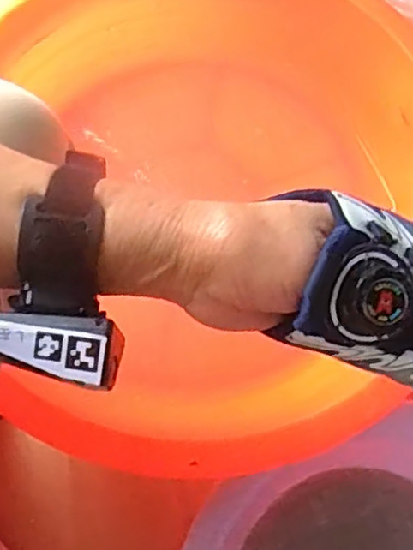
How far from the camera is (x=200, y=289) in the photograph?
28.0cm

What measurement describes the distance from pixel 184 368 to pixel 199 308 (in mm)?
333

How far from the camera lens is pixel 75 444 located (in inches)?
19.18

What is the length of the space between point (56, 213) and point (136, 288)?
5.1cm

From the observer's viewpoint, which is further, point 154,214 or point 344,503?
point 344,503

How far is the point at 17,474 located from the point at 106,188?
16.76 inches

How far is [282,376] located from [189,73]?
377mm

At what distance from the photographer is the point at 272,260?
25.9cm

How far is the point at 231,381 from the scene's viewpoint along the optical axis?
62.3 cm

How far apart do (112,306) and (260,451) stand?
0.641ft

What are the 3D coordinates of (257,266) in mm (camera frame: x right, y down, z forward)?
(21, -4, 260)

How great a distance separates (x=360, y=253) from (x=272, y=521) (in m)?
0.398

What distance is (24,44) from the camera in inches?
25.41

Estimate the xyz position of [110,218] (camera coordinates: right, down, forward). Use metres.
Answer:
(-0.043, -0.025, 0.273)

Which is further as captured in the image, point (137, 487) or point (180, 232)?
point (137, 487)

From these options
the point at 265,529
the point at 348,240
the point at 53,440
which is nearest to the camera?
the point at 348,240

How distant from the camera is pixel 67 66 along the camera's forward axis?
2.238 ft

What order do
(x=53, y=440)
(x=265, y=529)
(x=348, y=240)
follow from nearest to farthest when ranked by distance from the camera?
(x=348, y=240) → (x=53, y=440) → (x=265, y=529)

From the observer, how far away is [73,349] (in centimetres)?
28.1

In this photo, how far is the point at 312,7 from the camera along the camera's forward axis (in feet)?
2.235

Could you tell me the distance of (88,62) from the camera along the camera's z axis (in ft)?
2.268

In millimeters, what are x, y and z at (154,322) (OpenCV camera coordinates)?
(-51, 45, 606)

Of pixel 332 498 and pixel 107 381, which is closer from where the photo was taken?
pixel 107 381
